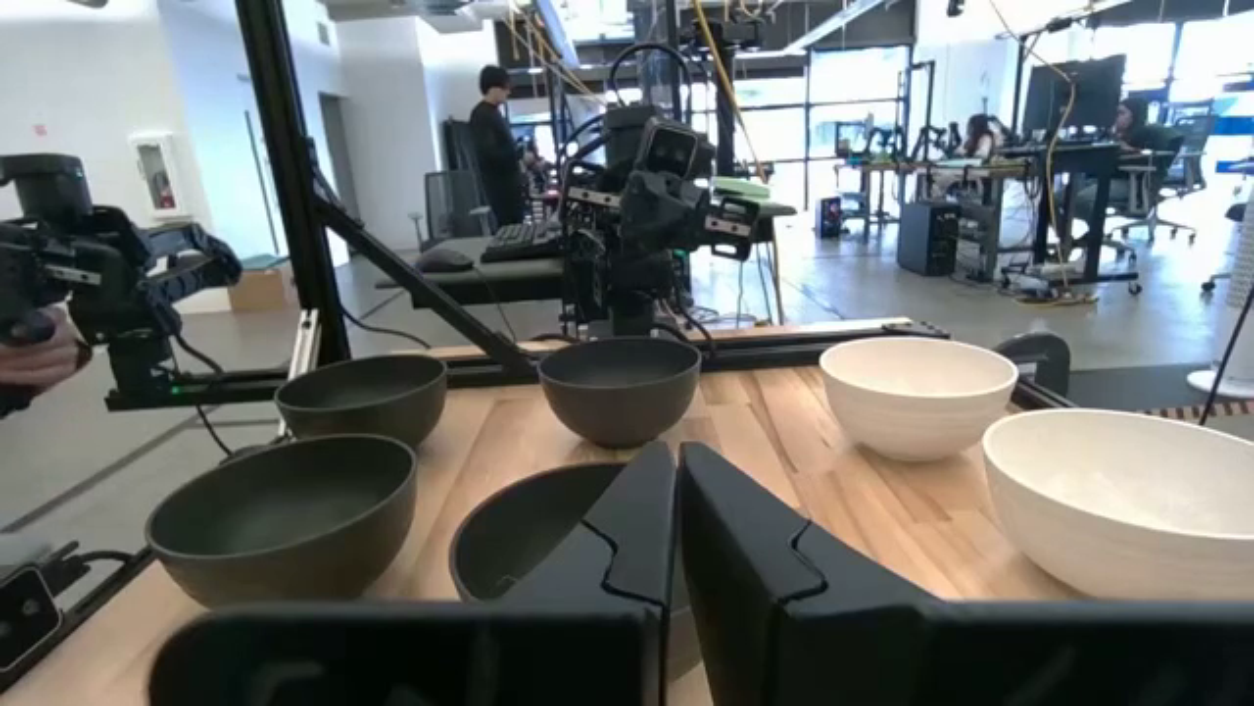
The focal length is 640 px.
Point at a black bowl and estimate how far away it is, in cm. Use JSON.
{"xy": [245, 528], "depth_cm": 43.5}
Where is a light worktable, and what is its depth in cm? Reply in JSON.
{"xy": [908, 510], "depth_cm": 45.6}
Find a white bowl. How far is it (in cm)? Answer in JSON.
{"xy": [894, 404], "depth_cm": 47.8}
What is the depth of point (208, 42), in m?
4.751
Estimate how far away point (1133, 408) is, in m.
2.635
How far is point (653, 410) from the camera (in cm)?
54.6
